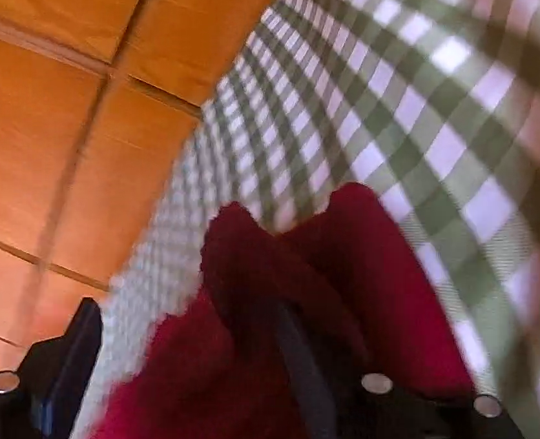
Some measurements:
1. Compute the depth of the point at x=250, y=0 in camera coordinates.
Close to 392 millimeters.
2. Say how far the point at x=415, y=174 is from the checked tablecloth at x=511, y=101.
It comes to 49 millimeters.
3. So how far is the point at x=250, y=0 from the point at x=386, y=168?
About 322 millimeters.
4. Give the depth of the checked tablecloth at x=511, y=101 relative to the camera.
109 millimeters.
